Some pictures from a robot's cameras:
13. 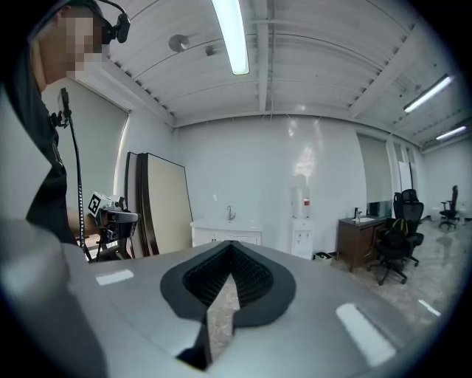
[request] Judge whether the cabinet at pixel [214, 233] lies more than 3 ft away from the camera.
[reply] yes
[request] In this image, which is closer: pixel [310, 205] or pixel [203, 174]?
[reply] Should be pixel [310, 205].
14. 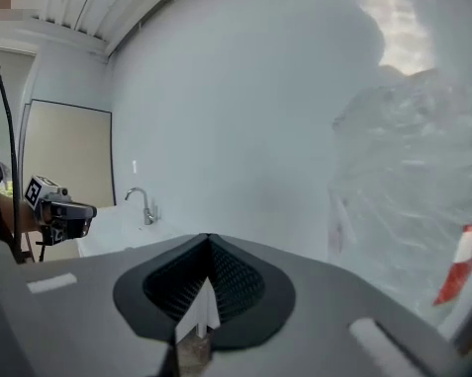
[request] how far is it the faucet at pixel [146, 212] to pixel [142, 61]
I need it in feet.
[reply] Just about 4.4 ft.
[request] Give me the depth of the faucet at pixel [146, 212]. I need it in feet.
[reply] It's 3.0 ft away.
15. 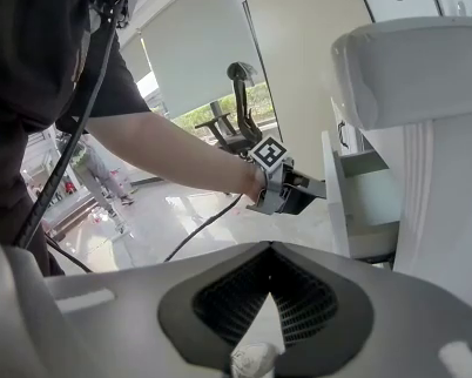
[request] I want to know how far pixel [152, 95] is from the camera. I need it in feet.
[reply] Somewhere near 9.1 ft.
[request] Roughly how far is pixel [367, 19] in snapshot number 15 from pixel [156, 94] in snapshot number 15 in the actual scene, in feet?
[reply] Close to 10.2 ft.
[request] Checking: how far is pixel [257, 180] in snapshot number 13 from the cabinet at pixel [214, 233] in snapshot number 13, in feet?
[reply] About 3.6 ft, straight-line.
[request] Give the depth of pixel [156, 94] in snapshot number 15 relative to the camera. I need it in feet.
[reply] Around 8.9 ft.
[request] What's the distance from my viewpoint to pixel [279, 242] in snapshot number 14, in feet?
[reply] Pixel [279, 242] in snapshot number 14 sits about 2.0 ft away.
